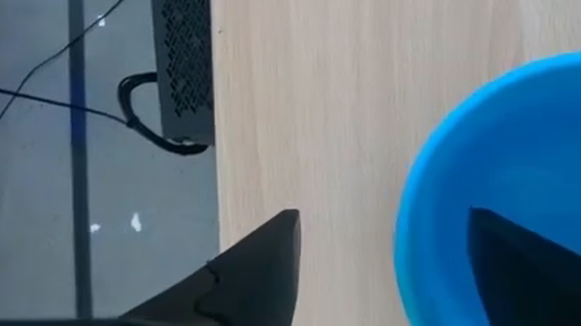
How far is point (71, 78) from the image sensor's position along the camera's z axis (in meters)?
1.590

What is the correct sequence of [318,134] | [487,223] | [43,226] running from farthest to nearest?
[43,226] → [318,134] → [487,223]

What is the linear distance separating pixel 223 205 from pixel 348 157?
0.229ft

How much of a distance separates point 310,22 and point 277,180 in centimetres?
8.0

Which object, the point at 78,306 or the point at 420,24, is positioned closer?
the point at 420,24

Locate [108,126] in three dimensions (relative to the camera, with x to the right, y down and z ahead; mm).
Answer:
(-596, -121, 1521)

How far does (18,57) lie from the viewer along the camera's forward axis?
1.700m

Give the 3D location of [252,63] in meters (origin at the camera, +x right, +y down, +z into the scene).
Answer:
(-0.018, -0.050, 0.224)

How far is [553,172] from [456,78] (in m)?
0.066

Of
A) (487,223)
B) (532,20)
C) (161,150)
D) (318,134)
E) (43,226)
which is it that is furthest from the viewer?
(43,226)

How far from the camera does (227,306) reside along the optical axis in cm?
6.3

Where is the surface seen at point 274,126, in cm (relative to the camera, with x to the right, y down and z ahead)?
(-0.7, -1.8, 21.8)

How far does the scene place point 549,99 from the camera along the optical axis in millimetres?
105

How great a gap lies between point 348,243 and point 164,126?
61.1 cm

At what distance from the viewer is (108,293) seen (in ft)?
4.875

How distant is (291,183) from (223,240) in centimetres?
4.7

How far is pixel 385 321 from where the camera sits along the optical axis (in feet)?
0.624

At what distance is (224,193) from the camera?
0.227 metres

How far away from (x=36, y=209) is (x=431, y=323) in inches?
70.46

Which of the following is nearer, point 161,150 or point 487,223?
point 487,223

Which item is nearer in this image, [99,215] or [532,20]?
[532,20]

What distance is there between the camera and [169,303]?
0.065 metres

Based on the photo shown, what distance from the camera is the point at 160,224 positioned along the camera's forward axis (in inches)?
55.70
